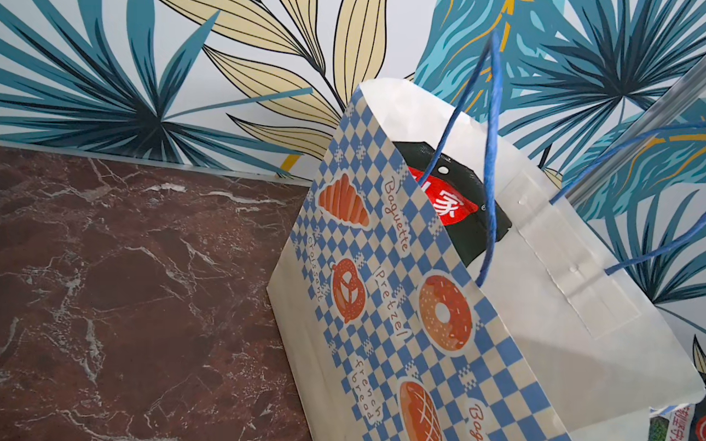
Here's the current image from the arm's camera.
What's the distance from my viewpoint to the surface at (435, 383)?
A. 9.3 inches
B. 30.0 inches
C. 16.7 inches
A.
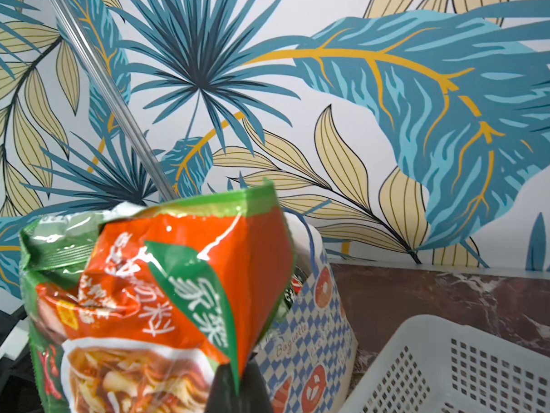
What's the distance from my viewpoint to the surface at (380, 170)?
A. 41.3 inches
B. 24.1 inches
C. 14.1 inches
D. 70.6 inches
B.
